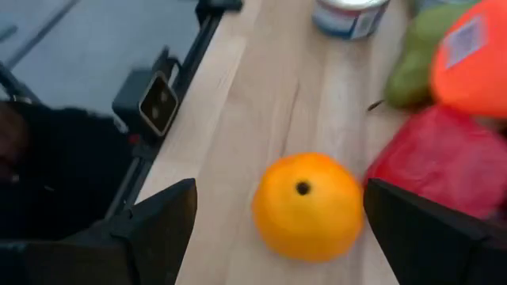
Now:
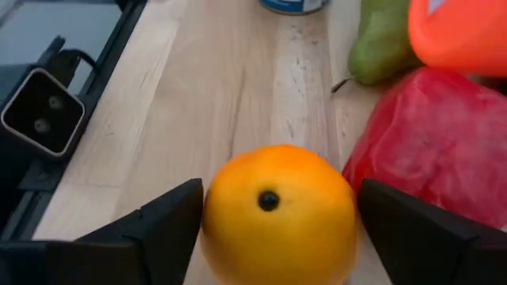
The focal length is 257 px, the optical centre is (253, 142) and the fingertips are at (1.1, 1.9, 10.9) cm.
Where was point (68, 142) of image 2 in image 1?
[166, 125]
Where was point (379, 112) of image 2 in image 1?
[405, 131]
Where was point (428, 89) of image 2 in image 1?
[437, 122]
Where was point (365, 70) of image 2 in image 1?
[397, 95]
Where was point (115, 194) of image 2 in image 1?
[196, 167]
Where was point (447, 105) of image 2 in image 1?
[450, 135]
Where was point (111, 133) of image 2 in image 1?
[194, 122]
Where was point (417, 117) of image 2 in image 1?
[426, 141]
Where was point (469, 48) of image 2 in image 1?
[473, 98]
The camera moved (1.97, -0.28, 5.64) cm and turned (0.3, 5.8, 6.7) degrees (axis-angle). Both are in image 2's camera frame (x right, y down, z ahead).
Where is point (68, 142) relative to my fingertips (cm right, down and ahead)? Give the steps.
Same point in image 1: (166, 125)
Lens distortion: small
Corrected for the turn = (166, 125) rotated by (-0.3, -5.8, -6.7) degrees = (135, 138)
Shift in x = 135 - 68 = 67 px
Pixels from centre = 135 - 253 = -118 px
Depth = (focal length · move right - pixels from centre · move ahead) / shift = (257 · 1.97 - (-118) · 5.64) / 67 = (506.29 - (-665.52)) / 67 = 1171.81 / 67 = 17.5 cm
Right of the camera ≈ -12.8 cm
Down from the camera ≈ 0.0 cm
Offset = (right, down, depth) - fingertips = (-12.8, 0.0, 17.5) - (1.1, 1.9, 10.9) = (-13.9, -1.9, 6.6) cm
Would closing now pinch that exact spot? no
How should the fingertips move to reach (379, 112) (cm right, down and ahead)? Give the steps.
Same point in image 1: (405, 131)
Lens distortion: small
Corrected for the turn = (405, 131) rotated by (-0.3, -5.8, -6.7) degrees = (370, 118)
Shift in x = 370 - 379 = -9 px, too small to triangulate
Estimated depth ≈ 13.4 cm
Right of the camera = (x - centre x) · depth / focal length = (379 - 253) · 13.4 / 257 = 6.6 cm
Down from the camera = (y - centre y) · depth / focal length = (112 - 142) · 13.4 / 257 = -1.6 cm
Offset = (right, down, depth) - fingertips = (6.6, -1.6, 13.4) - (1.1, 1.9, 10.9) = (5.5, -3.5, 2.5) cm
Would closing now pinch that exact spot? no
